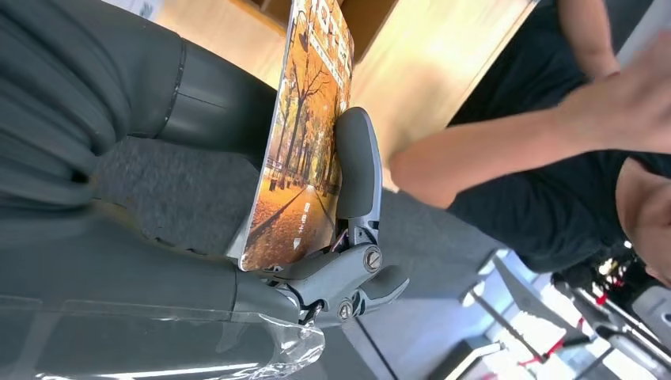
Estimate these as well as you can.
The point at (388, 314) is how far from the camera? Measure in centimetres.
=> roughly 330.1 cm
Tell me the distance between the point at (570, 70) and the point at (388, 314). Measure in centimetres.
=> roughly 295.9 cm
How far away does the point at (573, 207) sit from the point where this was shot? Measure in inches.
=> roughly 23.0 in
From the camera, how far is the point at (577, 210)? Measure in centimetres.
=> roughly 58.4 cm
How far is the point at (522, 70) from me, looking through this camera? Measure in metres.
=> roughly 0.719 m
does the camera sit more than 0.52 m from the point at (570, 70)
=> yes
